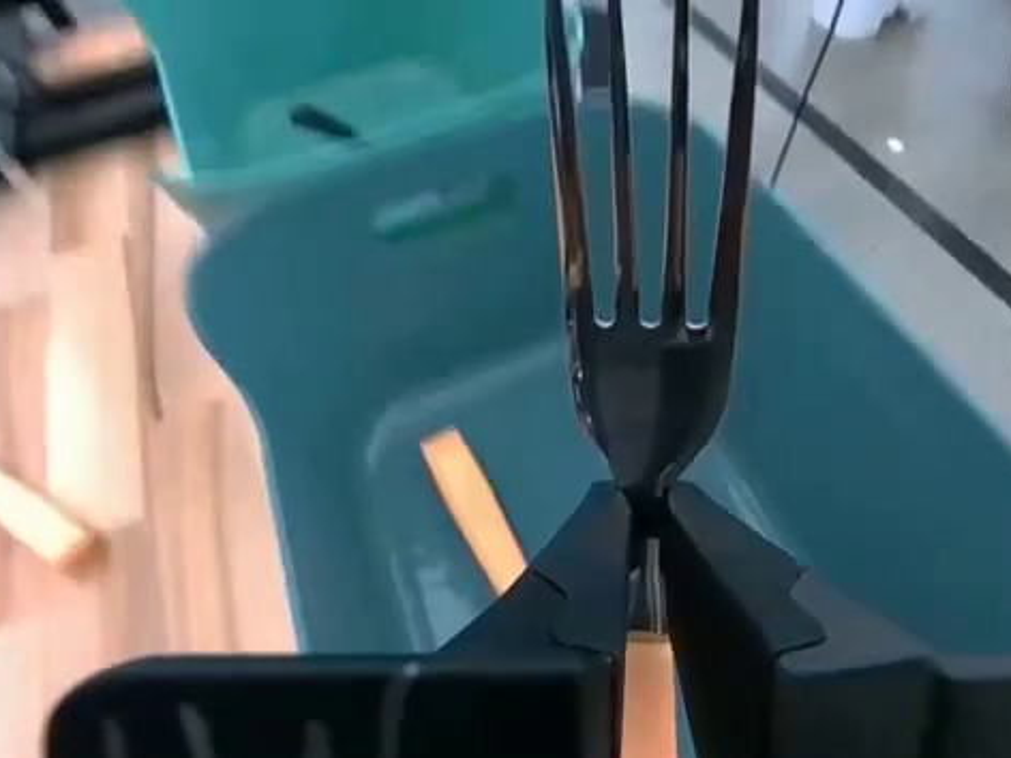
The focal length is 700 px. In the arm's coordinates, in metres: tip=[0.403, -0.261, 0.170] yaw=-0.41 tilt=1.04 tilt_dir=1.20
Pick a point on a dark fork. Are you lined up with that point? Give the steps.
Dark fork: pixel (650, 371)
Going straight down, the gripper lands at: (651, 505)
Gap right in the image: about 0.000 m
Gap up in the image: about 0.008 m
Image right, in the arm's axes = (cos(yaw), sin(yaw)) = (cos(-0.41), sin(-0.41)) = (0.917, -0.399)
Image up, in the arm's axes = (-sin(yaw), cos(yaw)) = (0.399, 0.917)
Move = gap right * image right + gap up * image up = 0.000 * (0.917, -0.399) + 0.008 * (0.399, 0.917) = (0.003, 0.007) m
Target = tip + move = (0.403, -0.261) + (0.003, 0.007) = (0.406, -0.254) m
Distance to move = sqrt(0.003^2 + 0.007^2) = 0.008 m
Lined up (within 0.02 m)? 0.008 < 0.02, so yes
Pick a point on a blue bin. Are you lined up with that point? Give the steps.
Blue bin: pixel (384, 339)
Going straight down, the gripper lands at: (651, 505)
Gap right in the image: about -0.101 m
Gap up in the image: about 0.146 m
Image right, in the arm's axes = (cos(yaw), sin(yaw)) = (cos(-0.41), sin(-0.41)) = (0.917, -0.399)
Image up, in the arm's axes = (-sin(yaw), cos(yaw)) = (0.399, 0.917)
Move = gap right * image right + gap up * image up = -0.101 * (0.917, -0.399) + 0.146 * (0.399, 0.917) = (-0.034, 0.174) m
Target = tip + move = (0.403, -0.261) + (-0.034, 0.174) = (0.369, -0.087) m
Distance to move = sqrt((-0.034)^2 + 0.174^2) = 0.177 m
Lined up (within 0.02 m)? 0.177 >= 0.02, so no
